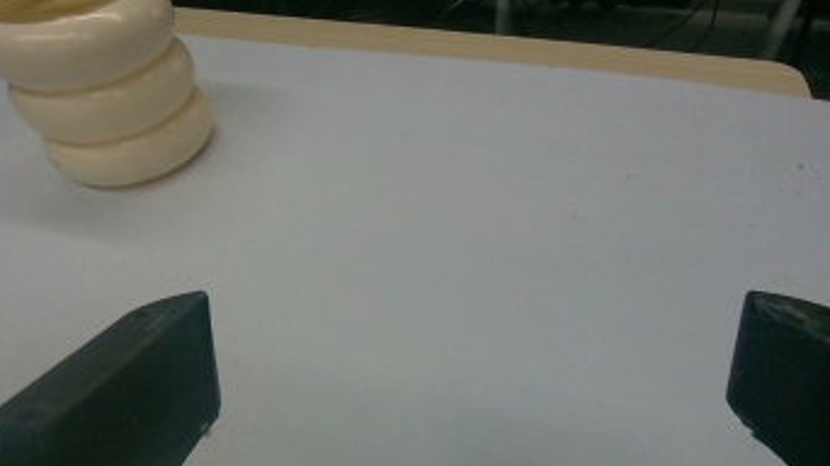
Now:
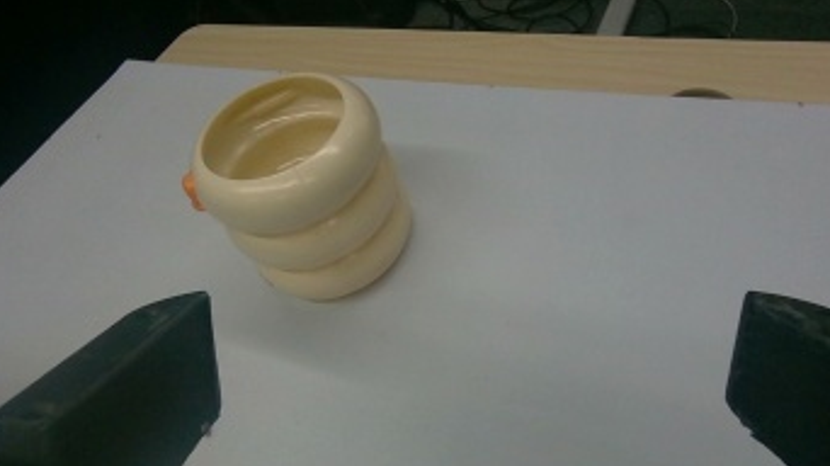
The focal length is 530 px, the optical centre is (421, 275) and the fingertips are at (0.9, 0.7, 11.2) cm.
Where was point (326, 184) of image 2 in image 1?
[106, 45]
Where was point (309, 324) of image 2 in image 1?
[93, 209]
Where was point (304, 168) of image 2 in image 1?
[82, 24]
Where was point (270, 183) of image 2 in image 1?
[46, 31]
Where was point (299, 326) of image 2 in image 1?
[82, 210]
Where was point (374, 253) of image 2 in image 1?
[164, 142]
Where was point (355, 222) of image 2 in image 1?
[142, 98]
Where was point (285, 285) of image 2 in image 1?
[69, 166]
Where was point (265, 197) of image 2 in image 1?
[41, 47]
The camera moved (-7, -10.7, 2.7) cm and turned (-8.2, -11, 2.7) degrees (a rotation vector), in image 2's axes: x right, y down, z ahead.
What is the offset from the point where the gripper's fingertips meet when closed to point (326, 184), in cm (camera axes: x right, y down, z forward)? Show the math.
Match in image 1: (106, 45)
Lens distortion: small
Corrected for the turn = (106, 45) rotated by (8.2, 11, -2.7) degrees = (203, -12)
Parallax in y = -12 - 184 = -196 px
Pixels from centre = -12 - 275 = -287 px
Depth = (focal length · move down - pixels from centre · move ahead) / parallax = (530 · (-10.7) - (-287) · 2.7) / (-196) = (-5671 - (-774.9)) / (-196) = -4896.1 / (-196) = 25.0 cm
Right of the camera = (x - centre x) · depth / focal length = (326 - 421) · 25.0 / 530 = -4.5 cm
Down from the camera = (y - centre y) · depth / focal length = (184 - 275) · 25.0 / 530 = -4.3 cm
From the fingertips = (right, down, depth) - fingertips = (-4.5, -4.3, 25.0) - (0.9, 0.7, 11.2) = (-5.4, -5.0, 13.8) cm
Would the fingertips close on that exact spot? no
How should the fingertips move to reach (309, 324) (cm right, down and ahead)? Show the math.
Match in image 1: (93, 209)
Lens distortion: small
Corrected for the turn = (93, 209) rotated by (8.2, 11, -2.7) degrees = (210, 152)
Parallax in y = 152 - 324 = -172 px
Pixels from centre = 152 - 275 = -123 px
Depth = (focal length · move down - pixels from centre · move ahead) / parallax = (530 · (-10.7) - (-123) · 2.7) / (-172) = (-5671 - (-332.1)) / (-172) = -5338.9 / (-172) = 31.0 cm
Right of the camera = (x - centre x) · depth / focal length = (309 - 421) · 31.0 / 530 = -6.6 cm
Down from the camera = (y - centre y) · depth / focal length = (324 - 275) · 31.0 / 530 = 2.9 cm
From the fingertips = (right, down, depth) - fingertips = (-6.6, 2.9, 31.0) - (0.9, 0.7, 11.2) = (-7.5, 2.2, 19.8) cm
Would the fingertips close on that exact spot? no
